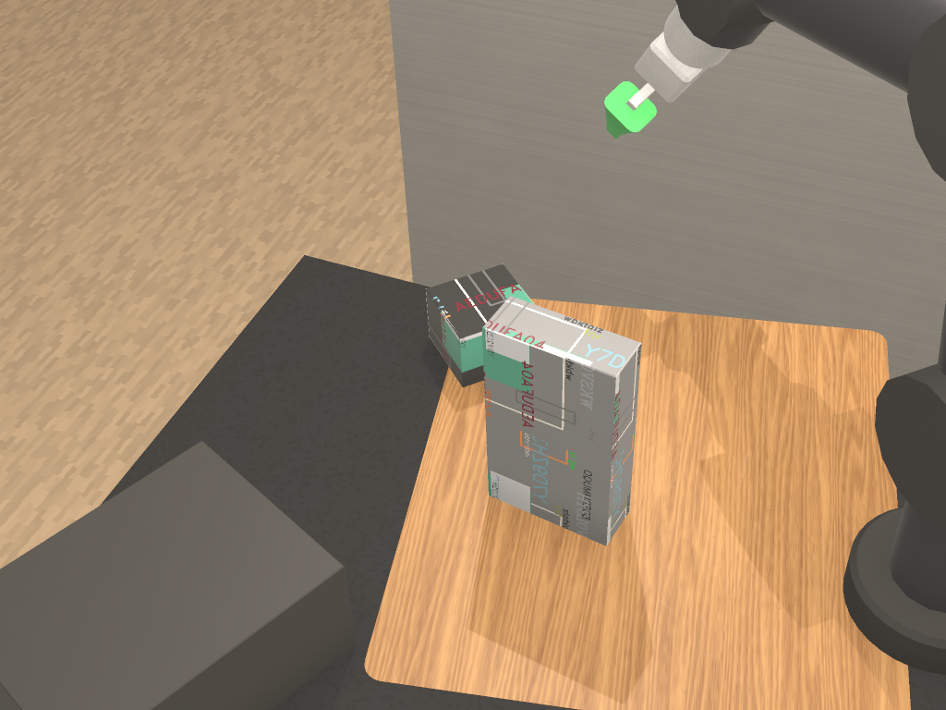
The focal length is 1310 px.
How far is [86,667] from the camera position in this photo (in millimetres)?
767

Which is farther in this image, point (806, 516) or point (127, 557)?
point (806, 516)

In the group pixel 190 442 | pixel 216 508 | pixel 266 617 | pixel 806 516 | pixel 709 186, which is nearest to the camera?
pixel 266 617

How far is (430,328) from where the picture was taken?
107.5 cm

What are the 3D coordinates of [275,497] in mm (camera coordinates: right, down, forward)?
(-146, 105, 967)

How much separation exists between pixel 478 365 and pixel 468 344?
27mm

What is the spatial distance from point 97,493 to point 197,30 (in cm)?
152.4

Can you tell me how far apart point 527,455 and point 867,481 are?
258 mm

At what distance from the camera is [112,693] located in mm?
754

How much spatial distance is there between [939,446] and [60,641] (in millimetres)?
523

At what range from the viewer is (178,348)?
241.1cm

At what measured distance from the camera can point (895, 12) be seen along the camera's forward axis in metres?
0.697

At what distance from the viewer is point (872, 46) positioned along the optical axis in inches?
28.21

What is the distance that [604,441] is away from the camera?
0.853 metres

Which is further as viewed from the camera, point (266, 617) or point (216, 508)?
point (216, 508)

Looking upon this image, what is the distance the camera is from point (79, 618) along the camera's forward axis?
0.793 metres

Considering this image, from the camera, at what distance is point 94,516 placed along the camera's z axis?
0.852 meters

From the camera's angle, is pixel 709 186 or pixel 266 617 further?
pixel 709 186

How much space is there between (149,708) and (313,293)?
469mm

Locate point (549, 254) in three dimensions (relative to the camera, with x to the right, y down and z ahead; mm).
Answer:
(79, -104, 1359)

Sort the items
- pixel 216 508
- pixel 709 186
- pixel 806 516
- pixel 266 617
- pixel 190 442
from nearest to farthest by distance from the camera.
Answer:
pixel 266 617
pixel 216 508
pixel 806 516
pixel 190 442
pixel 709 186

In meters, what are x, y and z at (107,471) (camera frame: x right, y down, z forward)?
(-0.612, 0.196, 2.193)

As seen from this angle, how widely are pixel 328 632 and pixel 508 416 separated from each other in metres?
0.186
